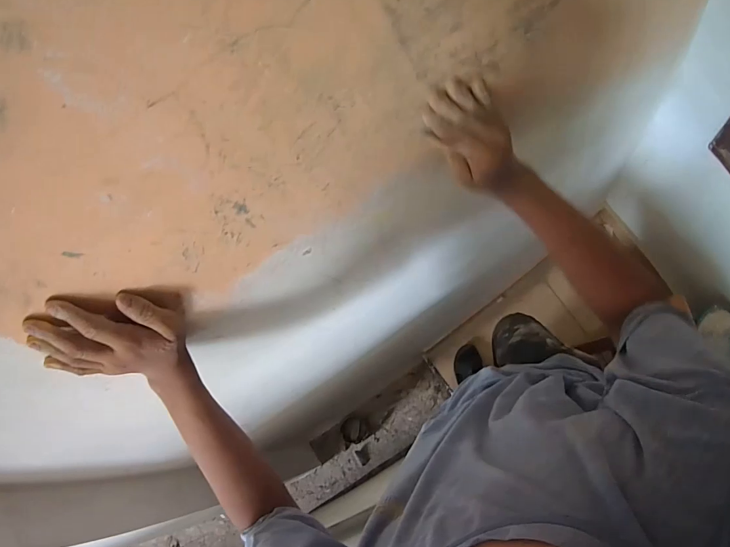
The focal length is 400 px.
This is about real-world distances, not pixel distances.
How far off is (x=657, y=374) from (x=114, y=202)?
38.1 cm

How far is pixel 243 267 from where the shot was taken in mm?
374

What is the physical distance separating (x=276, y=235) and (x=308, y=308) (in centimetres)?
20.5

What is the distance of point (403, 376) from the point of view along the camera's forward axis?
1669mm

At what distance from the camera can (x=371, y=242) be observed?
1.601ft

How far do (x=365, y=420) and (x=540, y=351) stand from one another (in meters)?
1.224

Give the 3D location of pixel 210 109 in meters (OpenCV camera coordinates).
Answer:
(-0.094, -0.102, 0.221)

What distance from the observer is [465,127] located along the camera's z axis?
36.1cm

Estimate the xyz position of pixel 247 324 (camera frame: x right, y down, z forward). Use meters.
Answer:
(-0.142, 0.062, 0.471)

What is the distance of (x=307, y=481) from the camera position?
1.738 metres

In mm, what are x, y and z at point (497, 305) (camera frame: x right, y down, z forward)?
(525, 122, 1532)

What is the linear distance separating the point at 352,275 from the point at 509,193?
0.234 m

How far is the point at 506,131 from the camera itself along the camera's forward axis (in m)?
0.383

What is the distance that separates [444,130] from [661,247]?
61.14 inches

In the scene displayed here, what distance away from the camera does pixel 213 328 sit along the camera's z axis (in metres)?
0.421

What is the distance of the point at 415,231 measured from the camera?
1.731 feet

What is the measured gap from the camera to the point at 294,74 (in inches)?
9.29
